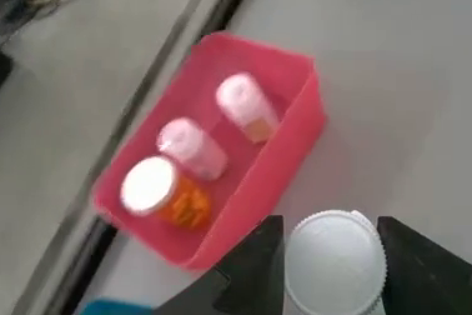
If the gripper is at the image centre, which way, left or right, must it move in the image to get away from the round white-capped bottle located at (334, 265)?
left
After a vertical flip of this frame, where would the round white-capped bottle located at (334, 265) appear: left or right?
right
